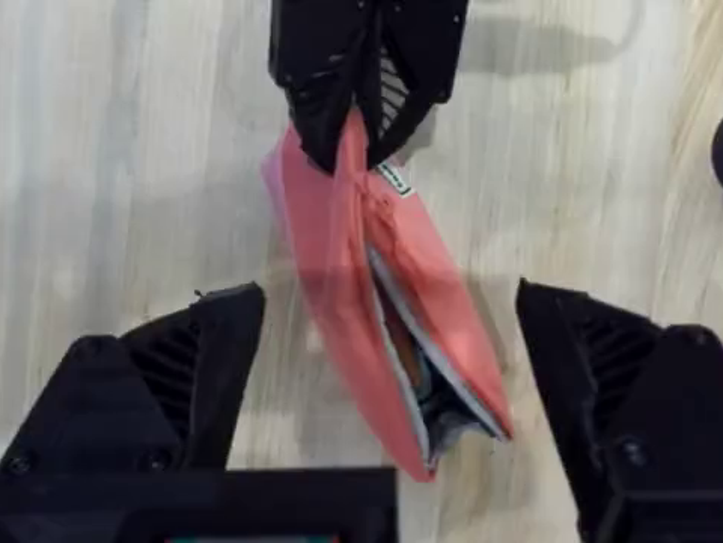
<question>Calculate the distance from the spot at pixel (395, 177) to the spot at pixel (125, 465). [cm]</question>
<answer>25 centimetres.</answer>
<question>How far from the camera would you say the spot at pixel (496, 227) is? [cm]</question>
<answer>38 centimetres.</answer>
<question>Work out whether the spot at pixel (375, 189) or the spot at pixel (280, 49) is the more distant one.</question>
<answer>The spot at pixel (375, 189).</answer>
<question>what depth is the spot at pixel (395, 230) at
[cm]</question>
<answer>29 centimetres.</answer>
